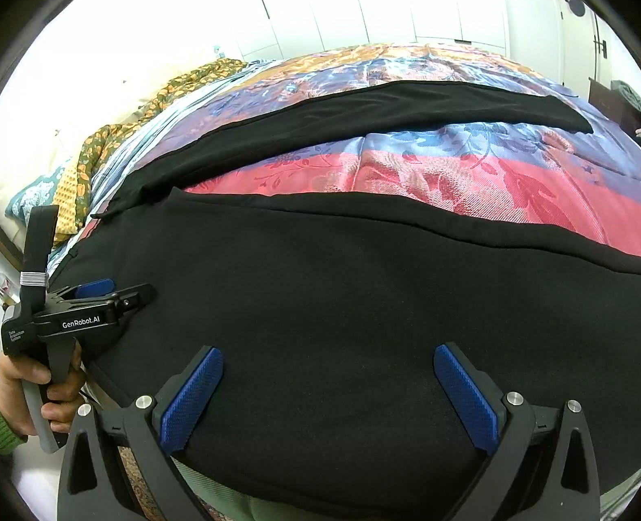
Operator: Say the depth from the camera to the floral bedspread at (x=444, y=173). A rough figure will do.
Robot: 17cm
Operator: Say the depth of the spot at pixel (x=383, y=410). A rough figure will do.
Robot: 9cm
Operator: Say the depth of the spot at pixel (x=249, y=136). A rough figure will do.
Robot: 30cm
